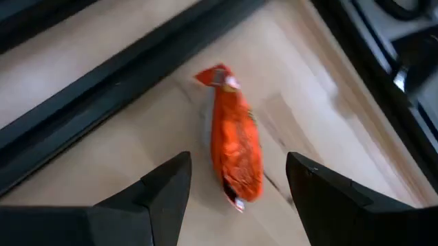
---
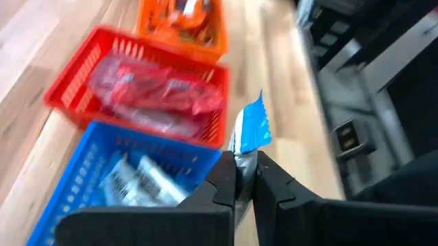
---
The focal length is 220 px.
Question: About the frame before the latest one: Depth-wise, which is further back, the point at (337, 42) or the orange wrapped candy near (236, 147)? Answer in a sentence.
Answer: I think the point at (337, 42).

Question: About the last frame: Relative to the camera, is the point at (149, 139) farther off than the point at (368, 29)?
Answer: Nope.

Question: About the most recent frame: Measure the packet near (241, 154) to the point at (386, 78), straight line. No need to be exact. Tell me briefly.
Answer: ~2491 mm

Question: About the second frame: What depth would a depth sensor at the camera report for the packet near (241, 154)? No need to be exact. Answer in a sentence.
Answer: I'd say 88 mm.

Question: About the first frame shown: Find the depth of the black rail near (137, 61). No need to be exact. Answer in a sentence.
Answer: It's about 123 mm away.

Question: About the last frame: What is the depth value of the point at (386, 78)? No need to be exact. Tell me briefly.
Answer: Approximately 2014 mm.

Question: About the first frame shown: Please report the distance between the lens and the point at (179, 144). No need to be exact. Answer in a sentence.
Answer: It's roughly 133 mm from the lens.

